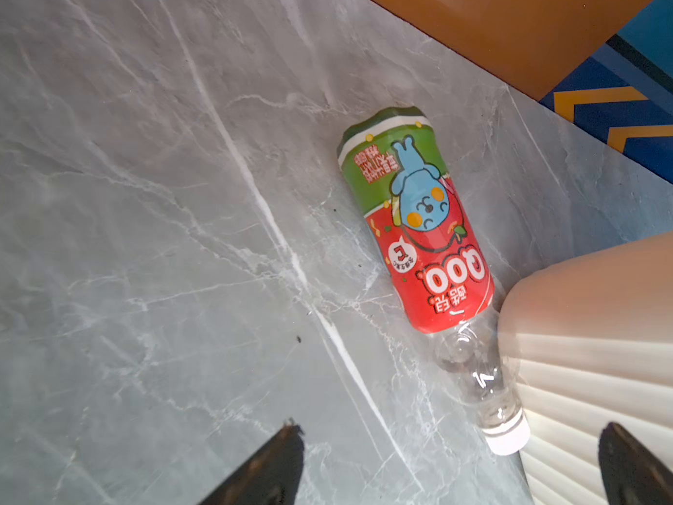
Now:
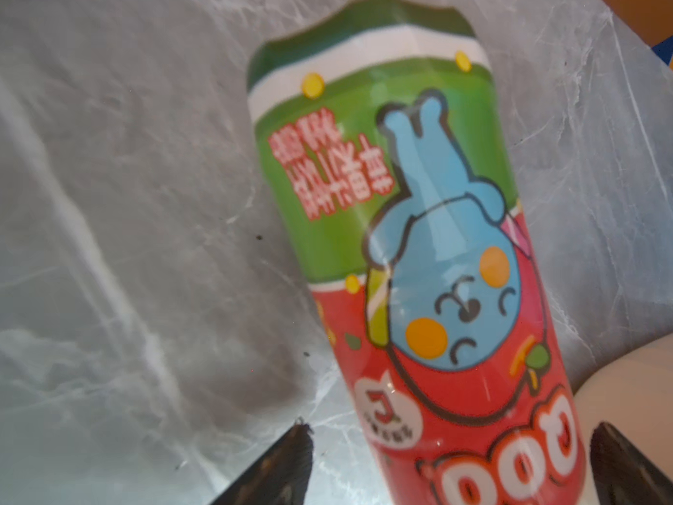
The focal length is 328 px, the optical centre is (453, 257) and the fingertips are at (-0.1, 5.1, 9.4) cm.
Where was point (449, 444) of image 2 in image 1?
[427, 261]
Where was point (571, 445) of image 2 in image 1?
[480, 269]
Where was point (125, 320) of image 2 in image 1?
[283, 246]
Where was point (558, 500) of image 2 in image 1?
[476, 288]
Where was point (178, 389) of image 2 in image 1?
[305, 278]
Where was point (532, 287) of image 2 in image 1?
[454, 204]
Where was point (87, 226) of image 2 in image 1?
[268, 206]
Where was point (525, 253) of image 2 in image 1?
[451, 192]
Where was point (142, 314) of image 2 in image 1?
[289, 244]
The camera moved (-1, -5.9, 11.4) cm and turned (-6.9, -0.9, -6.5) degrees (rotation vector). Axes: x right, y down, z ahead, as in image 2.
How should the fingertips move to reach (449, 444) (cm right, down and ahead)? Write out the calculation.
Same point in image 1: (427, 261)
Lens distortion: small
Without the rotation = (427, 261) rotated by (6.9, 0.9, 6.5) degrees = (434, 219)
Parallax in y = 219 - 444 = -225 px
Pixels from centre = 219 - 257 = -38 px
Depth = (focal length * move down - pixels from centre * move ahead) / parallax = (328 * (-5.9) - (-38) * 11.4) / (-225) = (-1935.2 - (-433.2)) / (-225) = -1502 / (-225) = 6.7 cm
Right of the camera ~ -0.1 cm
Down from the camera ~ 3.6 cm
Offset = (right, down, depth) - fingertips = (-0.1, 3.6, 6.7) - (-0.1, 5.1, 9.4) = (0.0, -1.5, -2.7) cm
Would the fingertips close on that exact spot? no
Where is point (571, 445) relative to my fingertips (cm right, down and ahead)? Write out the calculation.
Same point in image 1: (480, 269)
Lens distortion: small
Without the rotation = (480, 269) rotated by (6.9, 0.9, 6.5) degrees = (486, 233)
Parallax in y = 233 - 445 = -212 px
Pixels from centre = 233 - 257 = -24 px
Depth = (focal length * move down - pixels from centre * move ahead) / parallax = (328 * (-5.9) - (-24) * 11.4) / (-212) = (-1935.2 - (-273.6)) / (-212) = -1661.6 / (-212) = 7.8 cm
Right of the camera ~ 2.9 cm
Down from the camera ~ 4.2 cm
Offset = (right, down, depth) - fingertips = (2.9, 4.2, 7.8) - (-0.1, 5.1, 9.4) = (3.0, -0.9, -1.6) cm
Would the fingertips close on that exact spot? maybe
